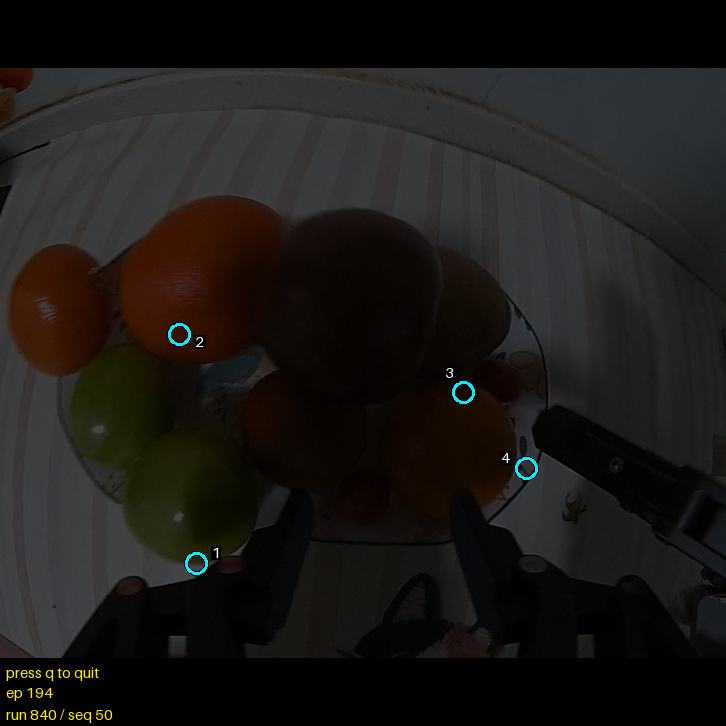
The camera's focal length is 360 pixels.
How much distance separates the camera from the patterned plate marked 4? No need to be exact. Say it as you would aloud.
eighteen centimetres
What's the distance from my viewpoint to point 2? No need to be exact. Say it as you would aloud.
thirteen centimetres
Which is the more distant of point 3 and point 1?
point 3
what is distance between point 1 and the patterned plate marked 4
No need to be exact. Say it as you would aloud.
seventeen centimetres
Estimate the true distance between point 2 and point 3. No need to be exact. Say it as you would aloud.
twelve centimetres
